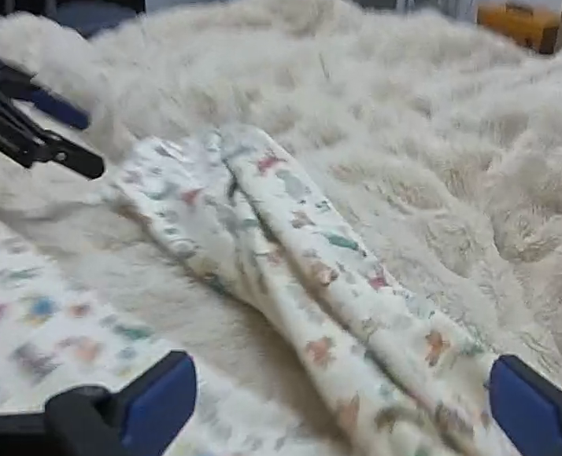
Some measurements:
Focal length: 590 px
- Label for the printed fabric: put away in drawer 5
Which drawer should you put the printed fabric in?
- The printed fabric should go in drawer 5.
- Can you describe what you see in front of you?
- I see white fabric with a small colourful print lying on a fluffy, cream-coloured surface. Black and blue gripper parts show at the edges, and another gripper reaches in from the left. There is a small orange-yellow object in the background at the top right.
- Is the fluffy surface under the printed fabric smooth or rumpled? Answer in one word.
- Rumpled
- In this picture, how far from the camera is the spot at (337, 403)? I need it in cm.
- 25 centimeters.
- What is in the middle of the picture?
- It is a piece of white fabric with a colourful print, possibly a garment.
